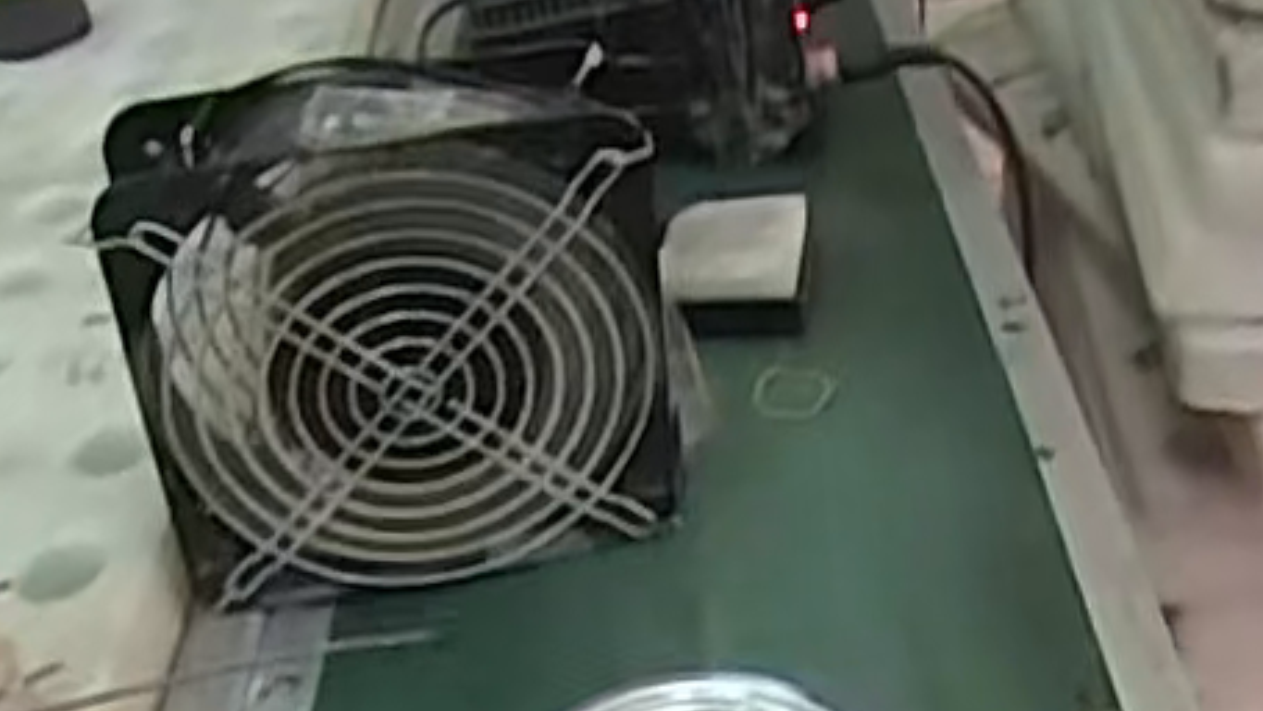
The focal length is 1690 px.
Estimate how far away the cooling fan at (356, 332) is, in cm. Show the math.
Edge pixels: (116, 329), (685, 329)
Physical size ≈ 16.6 cm
Size in the image = 685 - 116 = 569 px
Distance = focal length × physical size / size in the image = 1690 × 16.6 / 569 = 49.3 cm
